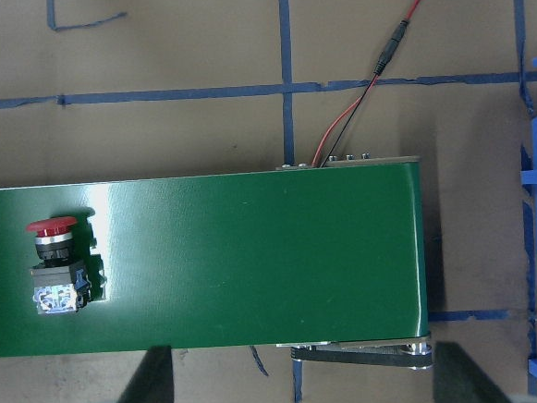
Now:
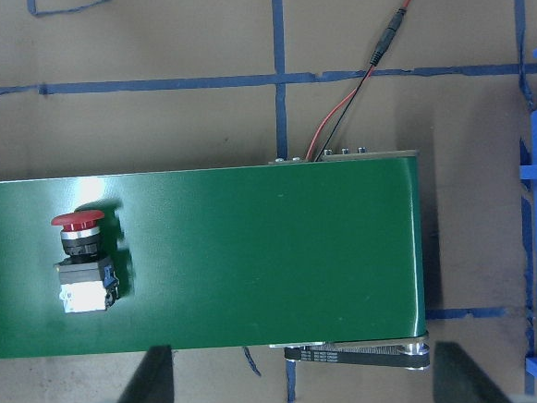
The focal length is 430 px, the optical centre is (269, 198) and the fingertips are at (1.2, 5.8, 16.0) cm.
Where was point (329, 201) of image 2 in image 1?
[333, 206]
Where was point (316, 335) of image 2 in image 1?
[319, 335]
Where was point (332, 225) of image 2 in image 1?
[336, 228]
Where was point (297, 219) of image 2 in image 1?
[302, 223]
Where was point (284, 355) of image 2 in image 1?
[290, 355]
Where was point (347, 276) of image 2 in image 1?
[350, 278]
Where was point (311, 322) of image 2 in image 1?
[314, 322]
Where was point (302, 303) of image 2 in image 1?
[307, 304]
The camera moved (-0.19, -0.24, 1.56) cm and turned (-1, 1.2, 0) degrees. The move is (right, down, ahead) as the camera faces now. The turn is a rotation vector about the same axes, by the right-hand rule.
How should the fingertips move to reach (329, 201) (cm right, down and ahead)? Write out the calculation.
Match in image 1: (333, 206)
Lens distortion: small
Corrected for the turn = (333, 206) rotated by (1, -1.2, 0) degrees = (324, 198)
Shift in x = 324 − 329 = -5 px, too small to triangulate
Depth ≈ 35.6 cm
Right of the camera = (x − centre x) × depth / focal length = (329 − 269) × 35.6 / 430 = 5.0 cm
Down from the camera = (y − centre y) × depth / focal length = (201 − 198) × 35.6 / 430 = 0.2 cm
Offset = (right, down, depth) − fingertips = (5.0, 0.2, 35.6) − (1.2, 5.8, 16.0) = (3.8, -5.6, 19.6) cm
Between the fingers? no
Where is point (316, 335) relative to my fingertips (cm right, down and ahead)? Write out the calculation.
Match in image 1: (319, 335)
Lens distortion: small, but there's too little parallax to triangulate reliably
Depth ≈ 35.8 cm
Right of the camera = (x − centre x) × depth / focal length = (316 − 269) × 35.8 / 430 = 3.9 cm
Down from the camera = (y − centre y) × depth / focal length = (335 − 198) × 35.8 / 430 = 11.4 cm
Offset = (right, down, depth) − fingertips = (3.9, 11.4, 35.8) − (1.2, 5.8, 16.0) = (2.7, 5.6, 19.8) cm
Between the fingers? no
